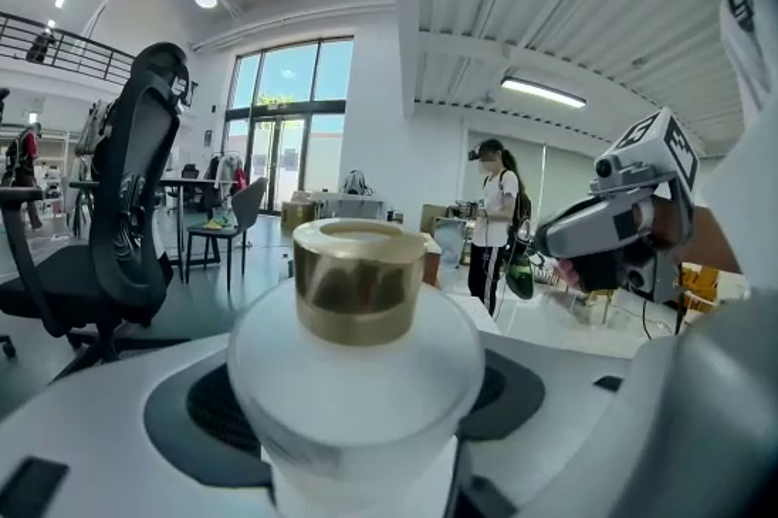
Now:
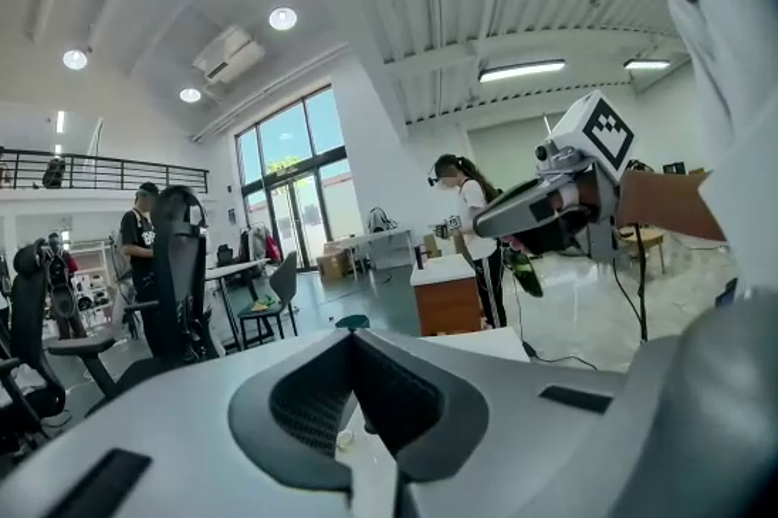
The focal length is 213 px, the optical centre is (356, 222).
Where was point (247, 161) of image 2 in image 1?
[241, 85]
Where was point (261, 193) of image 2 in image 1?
[245, 123]
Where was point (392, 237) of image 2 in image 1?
[364, 203]
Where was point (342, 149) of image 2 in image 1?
[342, 104]
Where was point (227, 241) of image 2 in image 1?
[196, 162]
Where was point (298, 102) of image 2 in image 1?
[314, 43]
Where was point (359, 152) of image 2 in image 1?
[359, 112]
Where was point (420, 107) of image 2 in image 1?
[435, 89]
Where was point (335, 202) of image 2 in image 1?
[317, 154]
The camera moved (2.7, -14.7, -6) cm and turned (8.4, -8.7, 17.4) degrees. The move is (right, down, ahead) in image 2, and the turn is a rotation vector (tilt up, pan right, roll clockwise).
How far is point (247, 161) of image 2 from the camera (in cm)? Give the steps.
In image 1: (241, 85)
Lens distortion: too large to triangulate
Depth ≈ 530.4 cm
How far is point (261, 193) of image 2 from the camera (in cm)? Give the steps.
In image 1: (245, 123)
Lens distortion: too large to triangulate
Depth ≈ 521.5 cm
